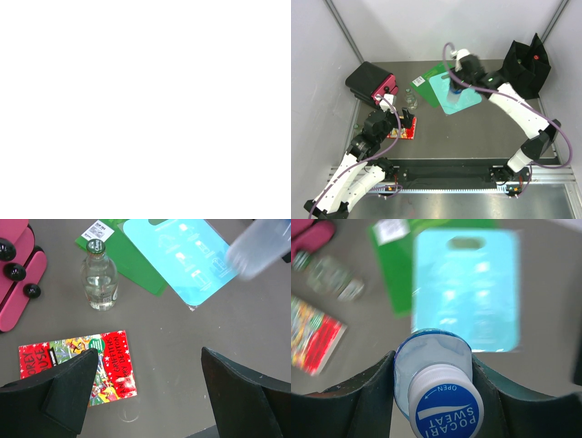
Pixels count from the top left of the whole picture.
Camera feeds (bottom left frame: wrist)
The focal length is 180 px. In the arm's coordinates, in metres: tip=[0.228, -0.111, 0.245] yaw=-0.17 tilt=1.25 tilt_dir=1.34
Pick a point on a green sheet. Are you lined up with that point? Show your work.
Green sheet: pixel (132, 260)
Going straight down, the gripper lands at: (130, 378)
Offset right in the picture ≈ -0.006 m
Offset up in the picture ≈ 0.290 m
Picture right, in the arm's axes = (cos(yaw), sin(yaw)) = (cos(-0.17), sin(-0.17)) = (0.986, -0.169)
Picture up, in the arm's axes = (-sin(yaw), cos(yaw)) = (0.169, 0.986)
Move = offset right × picture right + offset up × picture up = -0.006 × (0.986, -0.169) + 0.290 × (0.169, 0.986) = (0.043, 0.287) m
New position = tip + move = (0.228, -0.111) + (0.043, 0.287) = (0.271, 0.176) m
Length of the move = √(0.043² + 0.287²) = 0.290 m
Lined up (within 0.02 m)? 0.290 ≥ 0.02, so no
